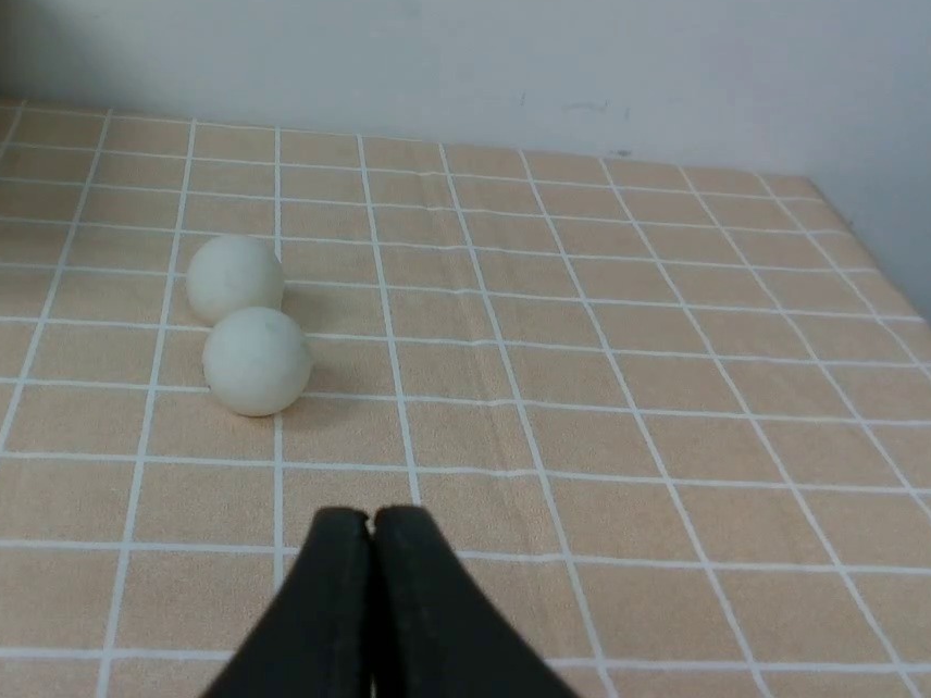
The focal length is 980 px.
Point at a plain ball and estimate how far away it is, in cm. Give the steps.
Pixel: (233, 272)
Edges: (186, 287), (280, 265)
Apparent span = sqrt((280 - 186)^2 + (287 - 265)^2) = 97 px
True span: about 3.9 cm
Distance from the camera = focal length * true span / apparent span = 980 * 3.9 / 97 = 39.4 cm
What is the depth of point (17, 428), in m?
0.35
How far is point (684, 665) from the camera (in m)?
0.30
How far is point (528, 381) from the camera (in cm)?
40.5
